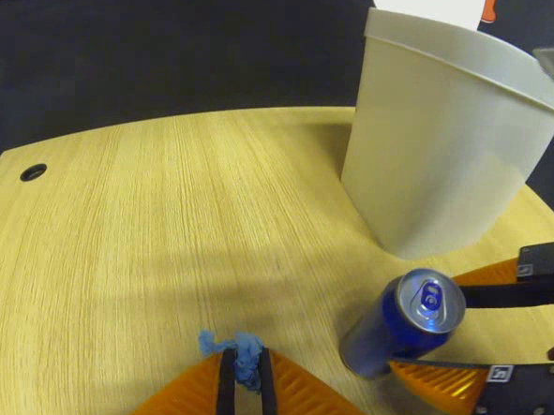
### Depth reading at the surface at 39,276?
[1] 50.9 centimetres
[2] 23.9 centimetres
2

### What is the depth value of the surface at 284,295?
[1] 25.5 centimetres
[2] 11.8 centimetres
1

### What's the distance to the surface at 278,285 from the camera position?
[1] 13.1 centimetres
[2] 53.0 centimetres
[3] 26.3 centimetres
3

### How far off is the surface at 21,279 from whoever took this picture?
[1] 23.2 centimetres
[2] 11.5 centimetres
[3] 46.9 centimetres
1

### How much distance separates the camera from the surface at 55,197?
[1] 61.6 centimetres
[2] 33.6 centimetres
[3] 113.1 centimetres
2

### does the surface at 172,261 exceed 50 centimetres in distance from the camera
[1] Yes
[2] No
2

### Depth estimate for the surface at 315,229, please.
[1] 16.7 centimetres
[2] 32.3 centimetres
2

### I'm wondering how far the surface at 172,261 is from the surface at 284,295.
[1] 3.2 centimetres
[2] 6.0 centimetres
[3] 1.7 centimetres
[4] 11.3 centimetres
4

